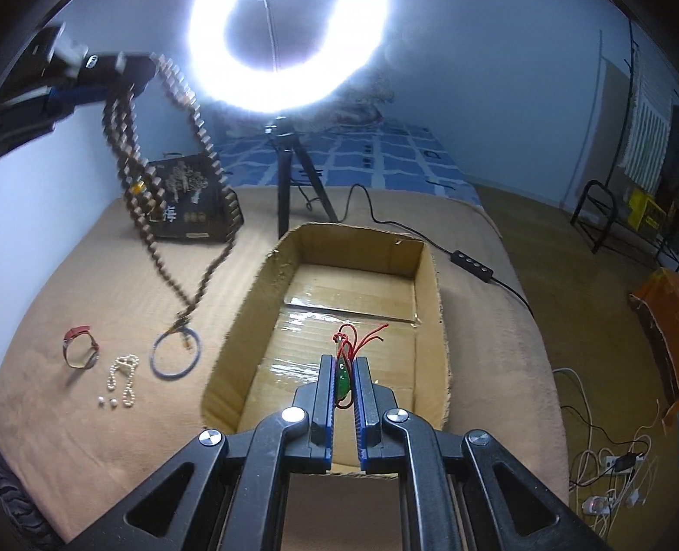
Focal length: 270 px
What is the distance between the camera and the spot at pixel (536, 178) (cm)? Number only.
137.6

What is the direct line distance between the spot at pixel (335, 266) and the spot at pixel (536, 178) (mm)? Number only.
1820

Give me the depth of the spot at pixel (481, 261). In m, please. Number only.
0.389

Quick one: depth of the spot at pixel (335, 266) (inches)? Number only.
14.0

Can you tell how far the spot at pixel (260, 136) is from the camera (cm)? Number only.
101.1

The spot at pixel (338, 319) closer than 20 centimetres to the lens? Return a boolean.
false

